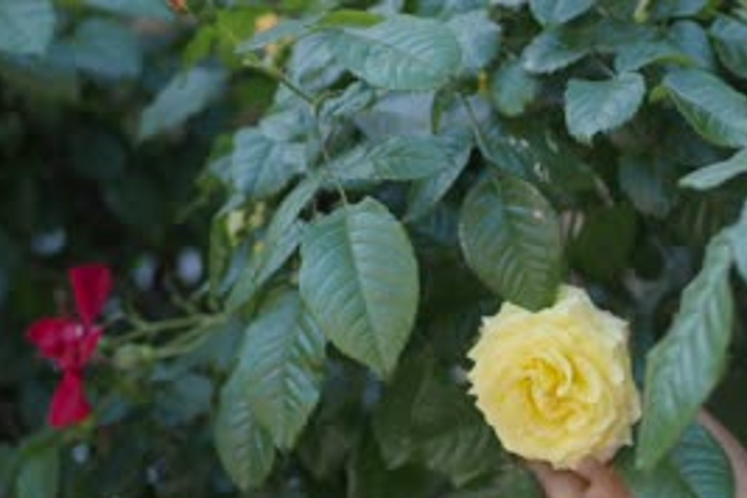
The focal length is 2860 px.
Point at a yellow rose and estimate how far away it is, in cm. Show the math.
Pixel: (555, 381)
Opposite edges: (499, 314), (614, 451)
Span in the image = √((614 - 499)² + (451 - 314)²) = 179 px
Actual span ≈ 6.8 cm
Distance from the camera = focal length × actual span / span in the image = 2860 × 6.8 / 179 = 108.6 cm
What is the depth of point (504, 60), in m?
1.115
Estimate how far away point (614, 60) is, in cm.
110.3
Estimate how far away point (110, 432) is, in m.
1.350
